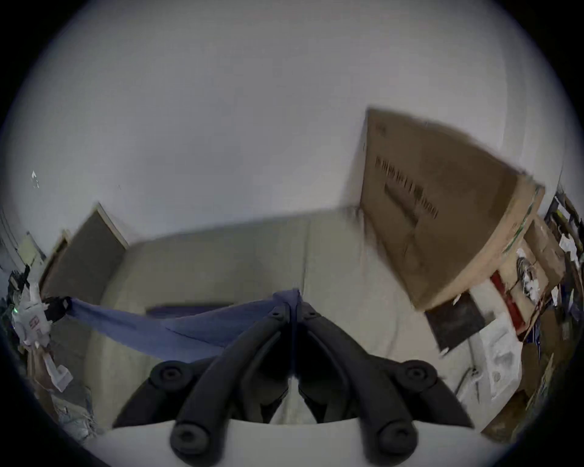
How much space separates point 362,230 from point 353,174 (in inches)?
10.35

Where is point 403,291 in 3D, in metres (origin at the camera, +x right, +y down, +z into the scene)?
(0.372, 0.190, 0.478)

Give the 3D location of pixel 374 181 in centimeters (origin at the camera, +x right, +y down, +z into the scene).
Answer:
(34.2, -21.9, 64.5)

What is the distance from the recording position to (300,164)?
2.241ft

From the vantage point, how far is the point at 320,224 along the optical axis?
29.67 inches

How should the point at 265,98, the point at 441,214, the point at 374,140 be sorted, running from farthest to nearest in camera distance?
the point at 374,140 → the point at 265,98 → the point at 441,214

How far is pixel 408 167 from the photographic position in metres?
0.413

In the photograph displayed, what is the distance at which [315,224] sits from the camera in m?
0.757

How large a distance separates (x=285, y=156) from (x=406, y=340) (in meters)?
0.767

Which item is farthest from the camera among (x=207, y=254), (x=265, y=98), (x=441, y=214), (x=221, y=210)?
(x=221, y=210)

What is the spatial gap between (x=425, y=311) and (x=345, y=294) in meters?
0.284

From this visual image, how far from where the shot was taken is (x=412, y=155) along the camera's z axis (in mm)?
377

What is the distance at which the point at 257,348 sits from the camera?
6.3cm

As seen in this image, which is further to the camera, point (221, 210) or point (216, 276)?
point (221, 210)

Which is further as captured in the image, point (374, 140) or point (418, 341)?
point (374, 140)

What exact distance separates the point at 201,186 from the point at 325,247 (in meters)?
0.593

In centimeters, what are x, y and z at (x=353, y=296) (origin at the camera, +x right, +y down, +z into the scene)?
(19.0, 19.5, 49.2)

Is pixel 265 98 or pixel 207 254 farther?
pixel 207 254

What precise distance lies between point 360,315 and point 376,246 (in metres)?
0.297

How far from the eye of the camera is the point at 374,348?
366mm

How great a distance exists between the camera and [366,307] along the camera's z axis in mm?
460

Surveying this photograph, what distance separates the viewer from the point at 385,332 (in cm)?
39.3

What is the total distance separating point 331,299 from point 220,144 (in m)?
0.683
